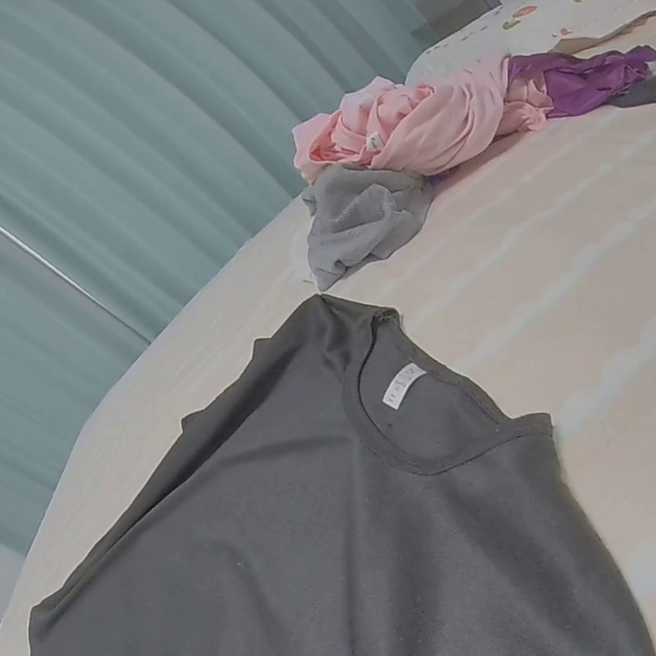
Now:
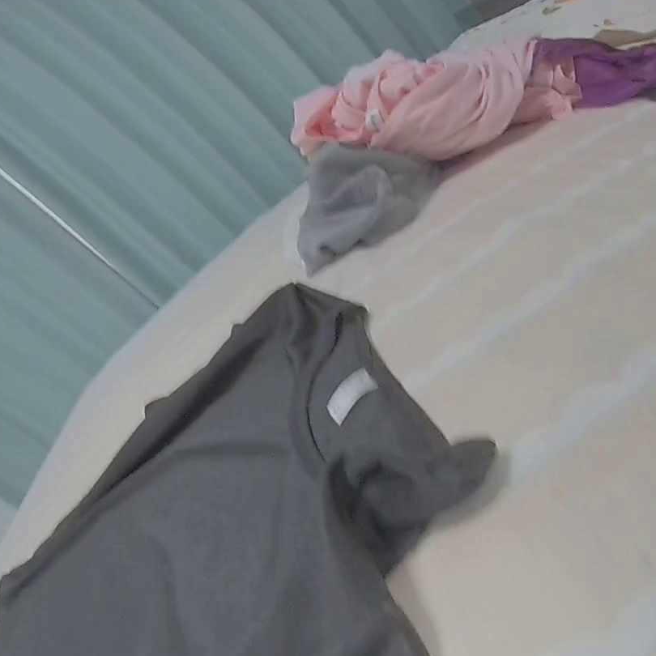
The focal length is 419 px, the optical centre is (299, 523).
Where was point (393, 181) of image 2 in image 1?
[395, 197]
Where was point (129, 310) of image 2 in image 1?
[120, 347]
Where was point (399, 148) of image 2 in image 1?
[397, 167]
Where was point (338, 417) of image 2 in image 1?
[394, 404]
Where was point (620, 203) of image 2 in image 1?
[610, 202]
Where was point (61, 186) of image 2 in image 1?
[46, 229]
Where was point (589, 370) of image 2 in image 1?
[613, 341]
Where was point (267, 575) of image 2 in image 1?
[359, 546]
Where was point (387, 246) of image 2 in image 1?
[398, 257]
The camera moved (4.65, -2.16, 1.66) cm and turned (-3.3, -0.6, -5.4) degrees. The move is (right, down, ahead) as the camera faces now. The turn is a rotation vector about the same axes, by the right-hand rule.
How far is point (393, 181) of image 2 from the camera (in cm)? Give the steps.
Same point in image 1: (395, 197)
Lens distortion: too large to triangulate
Estimated depth ≈ 32.2 cm
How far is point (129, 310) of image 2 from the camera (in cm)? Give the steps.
Same point in image 1: (120, 347)
Lens distortion: too large to triangulate
Estimated depth ≈ 151.3 cm
